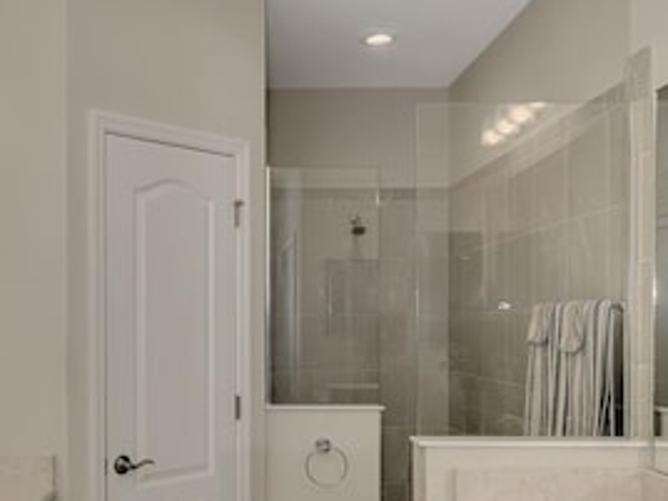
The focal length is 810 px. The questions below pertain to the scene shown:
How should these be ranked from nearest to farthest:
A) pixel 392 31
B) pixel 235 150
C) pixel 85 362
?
pixel 85 362 < pixel 235 150 < pixel 392 31

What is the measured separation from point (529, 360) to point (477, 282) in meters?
0.32

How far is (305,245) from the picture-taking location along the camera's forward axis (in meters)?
3.69

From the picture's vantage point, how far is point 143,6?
290cm

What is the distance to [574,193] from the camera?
291 centimetres

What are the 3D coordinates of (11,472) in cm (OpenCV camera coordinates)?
(-105, 72, 247)

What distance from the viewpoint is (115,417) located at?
2714mm

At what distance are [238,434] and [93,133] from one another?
131 cm

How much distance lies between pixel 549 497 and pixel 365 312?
4.78 ft

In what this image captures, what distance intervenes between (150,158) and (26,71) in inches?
20.9

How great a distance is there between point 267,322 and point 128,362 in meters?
0.77

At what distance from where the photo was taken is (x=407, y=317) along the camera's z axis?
11.9 feet

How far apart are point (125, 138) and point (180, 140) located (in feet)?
0.85

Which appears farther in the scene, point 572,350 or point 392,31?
point 392,31

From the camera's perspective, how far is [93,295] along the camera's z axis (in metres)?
2.65

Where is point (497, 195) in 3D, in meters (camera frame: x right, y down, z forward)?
(0.55, -0.18, 2.97)

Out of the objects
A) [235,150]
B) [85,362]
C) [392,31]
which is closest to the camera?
[85,362]

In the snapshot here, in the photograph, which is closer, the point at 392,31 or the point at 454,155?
the point at 454,155

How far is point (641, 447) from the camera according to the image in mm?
2522

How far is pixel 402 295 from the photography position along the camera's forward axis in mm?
3721

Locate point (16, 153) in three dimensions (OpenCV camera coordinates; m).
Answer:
(-1.05, -0.32, 2.56)

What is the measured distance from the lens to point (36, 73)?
8.49 ft

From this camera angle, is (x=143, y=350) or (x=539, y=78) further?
(x=539, y=78)
